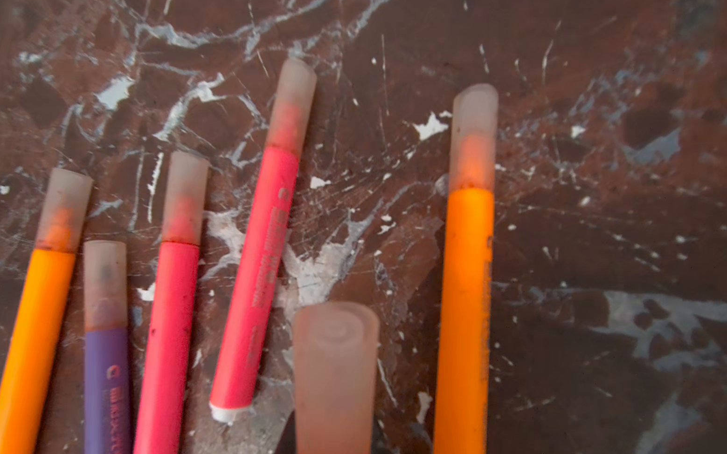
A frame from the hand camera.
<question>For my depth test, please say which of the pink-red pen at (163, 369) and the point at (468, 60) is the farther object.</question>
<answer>the point at (468, 60)</answer>
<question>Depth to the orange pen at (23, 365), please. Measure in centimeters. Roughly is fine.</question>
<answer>~12 cm</answer>
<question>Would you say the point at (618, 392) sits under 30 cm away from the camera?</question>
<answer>yep</answer>
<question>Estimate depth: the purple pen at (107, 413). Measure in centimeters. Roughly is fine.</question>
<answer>~11 cm</answer>
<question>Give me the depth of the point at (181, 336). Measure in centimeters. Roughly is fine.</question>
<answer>~12 cm</answer>
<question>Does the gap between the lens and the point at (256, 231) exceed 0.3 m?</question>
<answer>nope</answer>
